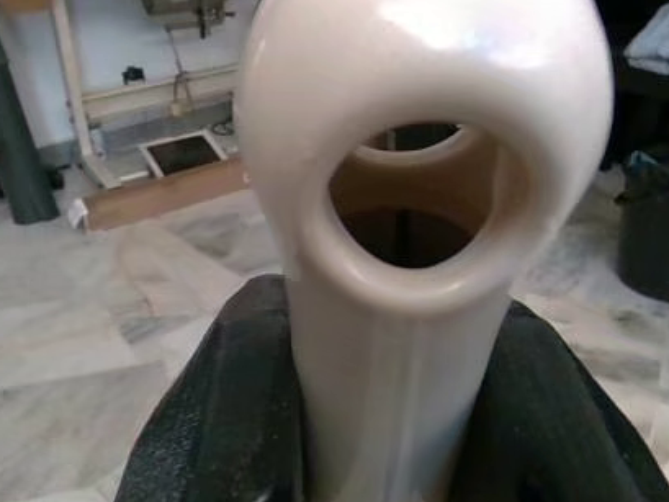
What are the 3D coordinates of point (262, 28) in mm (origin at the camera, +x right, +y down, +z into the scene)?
(-6, -20, 60)

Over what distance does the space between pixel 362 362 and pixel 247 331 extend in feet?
0.053

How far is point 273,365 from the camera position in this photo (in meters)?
0.069

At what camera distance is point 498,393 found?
72 millimetres

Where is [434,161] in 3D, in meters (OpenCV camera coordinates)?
(0.009, -0.009, 0.064)

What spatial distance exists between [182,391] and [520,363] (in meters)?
0.036

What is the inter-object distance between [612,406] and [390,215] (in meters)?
0.032

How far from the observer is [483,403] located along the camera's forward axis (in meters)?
0.073

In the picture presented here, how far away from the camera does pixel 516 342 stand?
0.247 ft

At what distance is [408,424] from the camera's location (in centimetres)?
6.7

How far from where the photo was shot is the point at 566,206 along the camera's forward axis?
6.0 centimetres

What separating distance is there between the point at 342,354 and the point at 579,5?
0.038 meters

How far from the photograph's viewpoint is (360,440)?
6.9 centimetres

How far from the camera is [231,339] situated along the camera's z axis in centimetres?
7.2

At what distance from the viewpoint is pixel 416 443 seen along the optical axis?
6.9 cm

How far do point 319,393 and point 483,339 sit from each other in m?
0.017

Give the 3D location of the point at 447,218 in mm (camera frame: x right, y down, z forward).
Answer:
(11, -3, 65)
